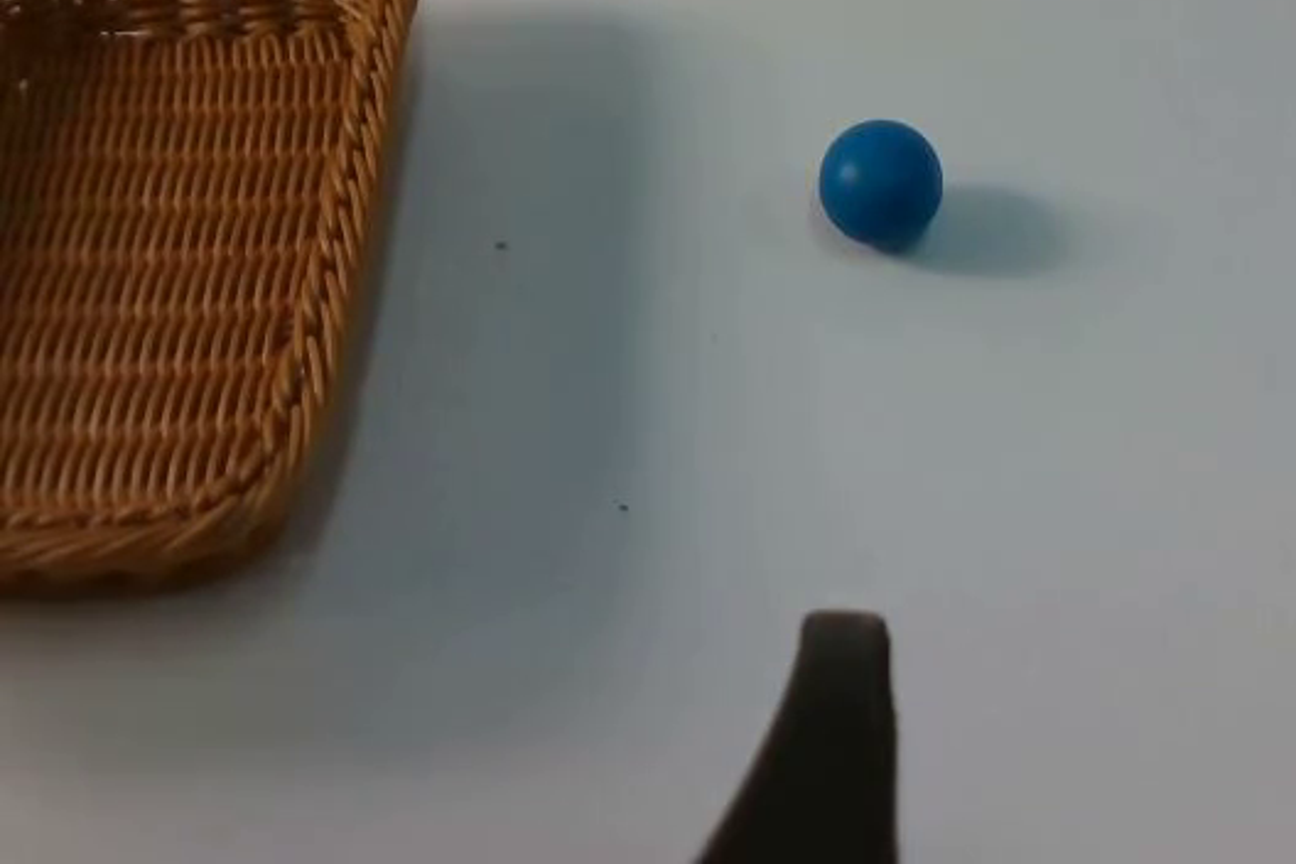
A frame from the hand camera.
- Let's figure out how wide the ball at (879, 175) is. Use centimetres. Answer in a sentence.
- The breadth of the ball at (879, 175) is about 4.3 centimeters.
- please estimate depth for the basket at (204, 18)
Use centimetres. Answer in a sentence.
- In camera coordinates, the basket at (204, 18) has a depth of 57.7 centimeters.
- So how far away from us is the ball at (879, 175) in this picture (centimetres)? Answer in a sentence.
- The range from the camera to the ball at (879, 175) is 49.6 centimeters.
